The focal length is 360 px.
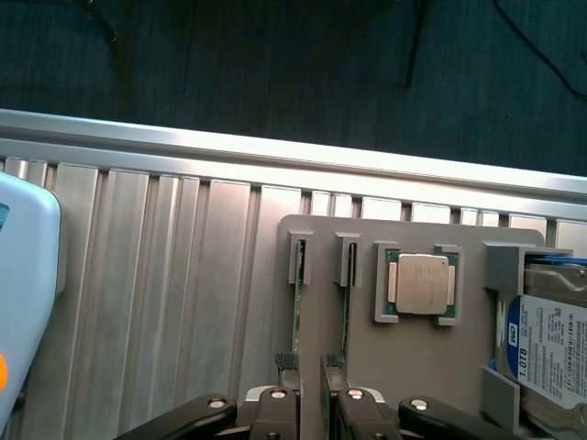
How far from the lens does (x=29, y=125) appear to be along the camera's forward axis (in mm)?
278

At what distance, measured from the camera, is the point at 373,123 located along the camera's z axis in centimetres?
114.2

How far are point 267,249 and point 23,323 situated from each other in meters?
0.17

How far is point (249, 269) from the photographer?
280 millimetres

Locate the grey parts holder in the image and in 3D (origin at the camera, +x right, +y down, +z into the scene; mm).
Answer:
(414, 366), at (92, 108, 272)

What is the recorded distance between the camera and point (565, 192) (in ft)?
0.96

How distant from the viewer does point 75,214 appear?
0.28 metres

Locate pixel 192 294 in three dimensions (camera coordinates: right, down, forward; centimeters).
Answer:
(-7.7, 5.4, 27.8)

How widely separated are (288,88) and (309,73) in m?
0.08

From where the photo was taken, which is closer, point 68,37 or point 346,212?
point 346,212

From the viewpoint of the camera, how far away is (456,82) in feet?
3.83

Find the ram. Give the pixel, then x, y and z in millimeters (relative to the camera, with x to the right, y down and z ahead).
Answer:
(299, 306), at (5, 60, 265)

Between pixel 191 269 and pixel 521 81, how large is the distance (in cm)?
133.4

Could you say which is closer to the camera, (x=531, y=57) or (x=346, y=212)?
(x=346, y=212)

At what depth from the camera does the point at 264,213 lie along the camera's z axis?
281 millimetres

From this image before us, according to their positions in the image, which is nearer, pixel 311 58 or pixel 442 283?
pixel 442 283

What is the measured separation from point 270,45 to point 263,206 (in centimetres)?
102.3

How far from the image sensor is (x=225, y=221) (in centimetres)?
28.1

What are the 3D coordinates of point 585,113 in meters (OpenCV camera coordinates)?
(0.976, -0.371, 1.190)
